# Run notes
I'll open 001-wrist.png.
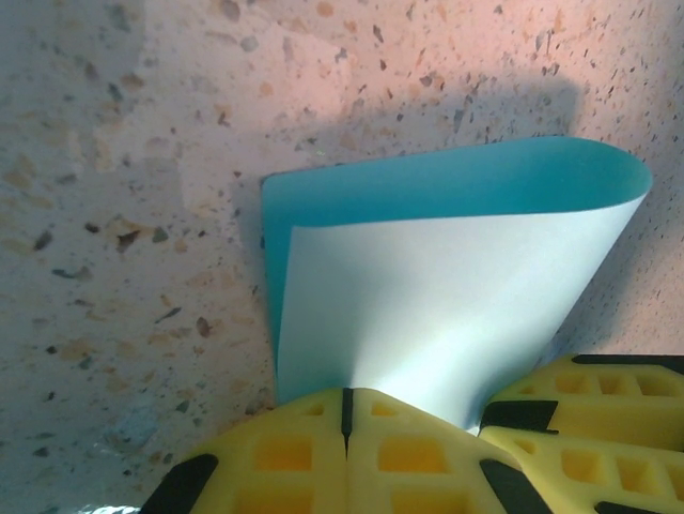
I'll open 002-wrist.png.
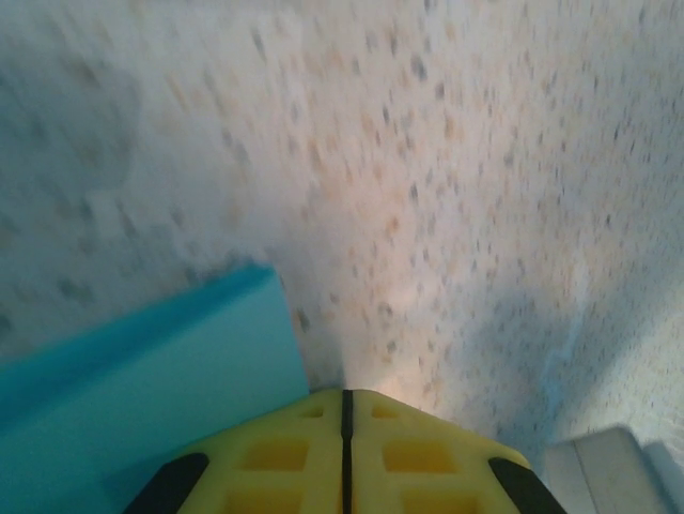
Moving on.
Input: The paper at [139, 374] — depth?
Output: 2 inches.
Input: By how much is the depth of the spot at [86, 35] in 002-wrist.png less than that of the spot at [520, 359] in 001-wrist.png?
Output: 3 inches.
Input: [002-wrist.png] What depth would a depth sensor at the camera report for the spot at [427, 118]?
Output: 4 inches.
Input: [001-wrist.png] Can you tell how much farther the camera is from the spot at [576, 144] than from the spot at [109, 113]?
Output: 2 inches.
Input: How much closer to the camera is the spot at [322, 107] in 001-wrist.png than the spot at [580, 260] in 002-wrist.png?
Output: 3 inches.
